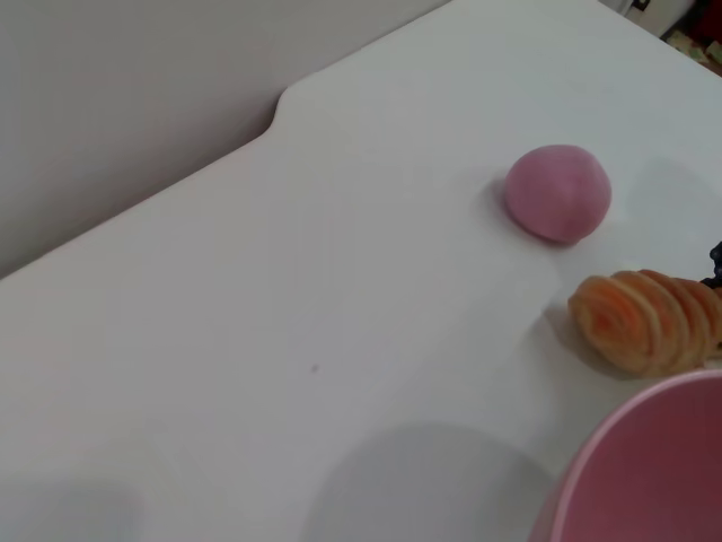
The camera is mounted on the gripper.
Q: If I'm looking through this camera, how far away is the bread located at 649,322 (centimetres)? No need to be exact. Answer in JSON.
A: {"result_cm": 36}
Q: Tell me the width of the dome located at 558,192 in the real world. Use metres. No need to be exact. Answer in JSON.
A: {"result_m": 0.06}
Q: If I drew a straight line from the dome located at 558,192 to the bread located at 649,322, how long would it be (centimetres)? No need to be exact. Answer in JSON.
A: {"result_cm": 10}
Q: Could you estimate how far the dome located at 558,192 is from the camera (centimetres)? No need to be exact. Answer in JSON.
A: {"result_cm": 43}
